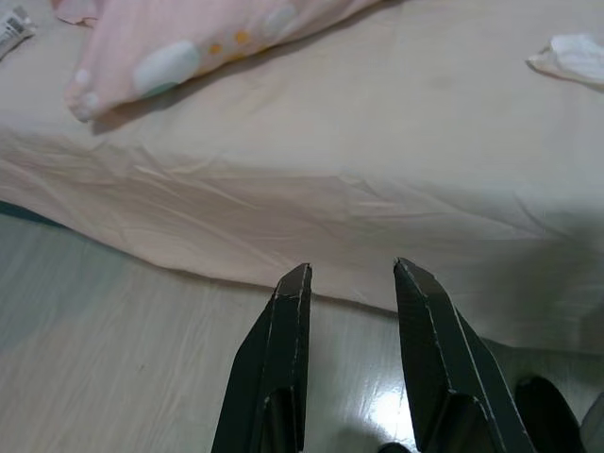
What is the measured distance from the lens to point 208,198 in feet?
1.37

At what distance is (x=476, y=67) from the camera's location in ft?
1.28

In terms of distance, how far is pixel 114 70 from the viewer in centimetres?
36.4

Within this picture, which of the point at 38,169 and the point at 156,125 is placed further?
the point at 38,169

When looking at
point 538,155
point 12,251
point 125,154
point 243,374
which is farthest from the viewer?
point 12,251

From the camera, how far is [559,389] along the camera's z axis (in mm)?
562

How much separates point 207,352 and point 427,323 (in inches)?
25.50

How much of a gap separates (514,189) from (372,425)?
0.43m

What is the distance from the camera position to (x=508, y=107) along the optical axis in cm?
36.2

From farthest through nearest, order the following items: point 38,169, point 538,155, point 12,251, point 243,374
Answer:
1. point 12,251
2. point 38,169
3. point 538,155
4. point 243,374

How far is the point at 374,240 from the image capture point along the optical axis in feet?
1.28

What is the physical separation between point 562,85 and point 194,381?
2.135ft

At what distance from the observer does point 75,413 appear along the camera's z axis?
65.7 cm

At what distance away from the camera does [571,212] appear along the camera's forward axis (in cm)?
31.2

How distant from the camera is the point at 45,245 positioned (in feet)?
2.76

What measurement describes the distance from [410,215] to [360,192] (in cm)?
4.9

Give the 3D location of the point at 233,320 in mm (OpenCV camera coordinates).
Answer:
(-128, 166, 680)

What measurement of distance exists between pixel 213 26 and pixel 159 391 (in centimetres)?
57.4

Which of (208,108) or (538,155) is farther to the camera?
(208,108)

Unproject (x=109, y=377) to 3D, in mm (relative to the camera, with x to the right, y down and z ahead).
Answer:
(-346, 267, 674)

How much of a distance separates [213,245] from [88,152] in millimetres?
180

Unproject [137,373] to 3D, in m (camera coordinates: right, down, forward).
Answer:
(-0.295, 0.257, 0.670)

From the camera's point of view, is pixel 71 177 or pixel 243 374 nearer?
pixel 243 374
